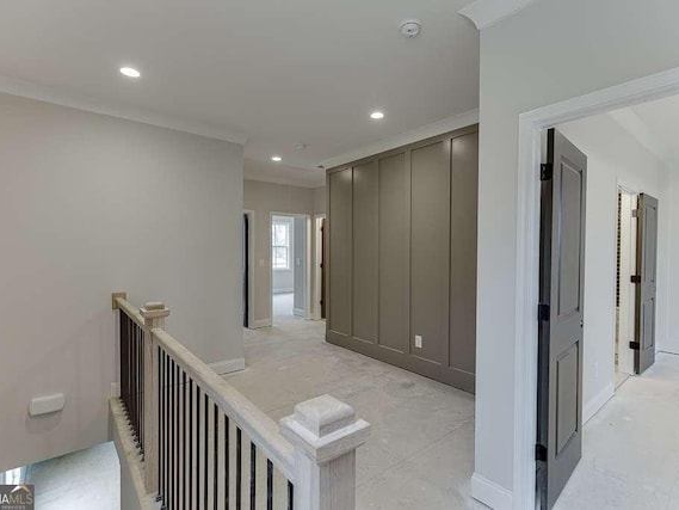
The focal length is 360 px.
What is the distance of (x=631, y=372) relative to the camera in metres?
3.83

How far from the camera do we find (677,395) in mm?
3268

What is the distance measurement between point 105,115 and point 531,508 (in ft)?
13.4

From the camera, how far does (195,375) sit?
1.39 m

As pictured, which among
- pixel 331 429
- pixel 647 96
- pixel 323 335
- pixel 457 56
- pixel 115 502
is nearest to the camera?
pixel 331 429

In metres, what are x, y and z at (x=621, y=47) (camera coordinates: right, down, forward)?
(1.11, -0.82, 1.42)

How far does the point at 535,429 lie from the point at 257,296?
203 inches

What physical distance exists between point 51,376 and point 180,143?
2281 millimetres

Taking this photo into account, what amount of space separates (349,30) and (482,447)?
7.92 ft

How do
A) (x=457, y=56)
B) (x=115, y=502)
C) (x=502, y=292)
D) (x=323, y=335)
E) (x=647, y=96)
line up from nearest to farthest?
(x=647, y=96) < (x=502, y=292) < (x=457, y=56) < (x=115, y=502) < (x=323, y=335)

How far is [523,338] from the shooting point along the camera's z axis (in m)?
1.75

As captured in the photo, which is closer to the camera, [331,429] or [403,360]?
[331,429]

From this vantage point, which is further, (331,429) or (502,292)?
(502,292)

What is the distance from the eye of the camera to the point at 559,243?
1.82m

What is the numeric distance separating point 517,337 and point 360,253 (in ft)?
9.63

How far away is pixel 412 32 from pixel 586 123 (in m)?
1.50

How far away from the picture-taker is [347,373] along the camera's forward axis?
12.8ft

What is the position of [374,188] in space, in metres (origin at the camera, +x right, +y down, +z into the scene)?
(0.42, -0.82, 4.41)

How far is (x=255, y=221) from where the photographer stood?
6.29m

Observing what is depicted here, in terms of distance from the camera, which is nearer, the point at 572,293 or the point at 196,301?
the point at 572,293

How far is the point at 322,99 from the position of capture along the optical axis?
303 cm

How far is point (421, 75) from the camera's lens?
2606 mm

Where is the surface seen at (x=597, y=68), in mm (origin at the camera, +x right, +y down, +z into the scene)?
(1062, -767, 1488)
